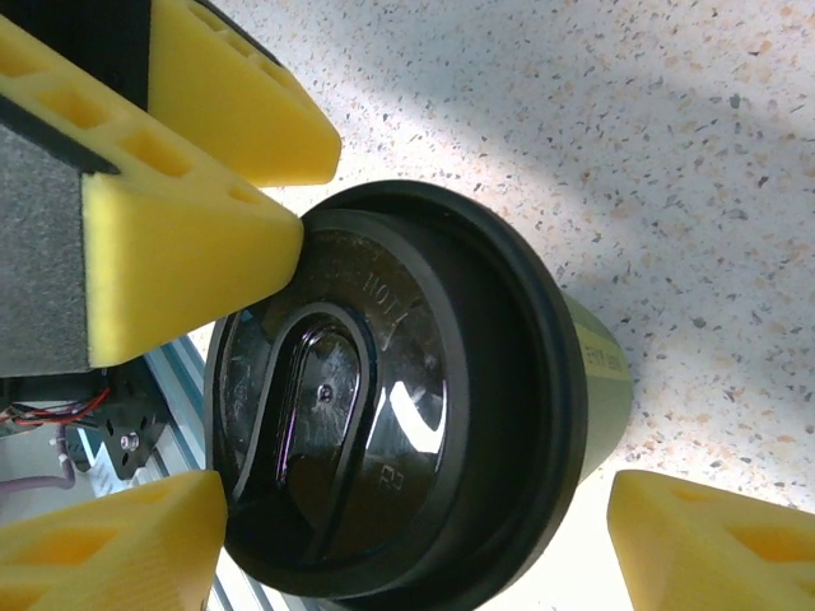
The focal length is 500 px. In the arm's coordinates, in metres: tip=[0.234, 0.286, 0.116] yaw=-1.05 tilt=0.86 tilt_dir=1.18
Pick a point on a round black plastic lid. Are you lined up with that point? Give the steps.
Round black plastic lid: at (381, 395)
Where the gripper would land if lowered straight down: (416, 495)
Offset right in the image ≈ 0.004 m
Offset up in the image ≈ 0.019 m
Image right, in the arm's axes = (cos(yaw), sin(yaw)) = (cos(-1.05), sin(-1.05)) = (0.498, -0.867)
Image up, in the arm's axes = (-sin(yaw), cos(yaw)) = (0.867, 0.498)
Move = offset right × image right + offset up × image up = 0.004 × (0.498, -0.867) + 0.019 × (0.867, 0.498) = (0.018, 0.006) m
Target = tip + move = (0.234, 0.286) + (0.018, 0.006) = (0.252, 0.292) m
Length of the move = √(0.018² + 0.006²) = 0.019 m
Lined up (within 0.02 m)? 0.019 < 0.02, so yes
